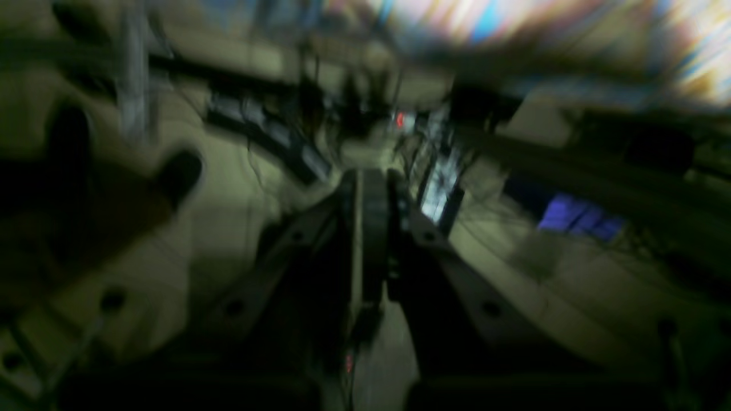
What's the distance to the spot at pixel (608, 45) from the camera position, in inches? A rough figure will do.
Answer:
6 inches
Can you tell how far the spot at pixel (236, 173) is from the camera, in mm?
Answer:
763 millimeters
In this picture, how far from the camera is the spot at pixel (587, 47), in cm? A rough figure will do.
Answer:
15 centimeters
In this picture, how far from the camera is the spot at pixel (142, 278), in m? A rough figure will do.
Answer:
0.87 meters
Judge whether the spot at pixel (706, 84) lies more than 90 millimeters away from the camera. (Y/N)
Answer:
Y
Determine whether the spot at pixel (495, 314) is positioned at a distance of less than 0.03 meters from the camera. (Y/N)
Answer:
N
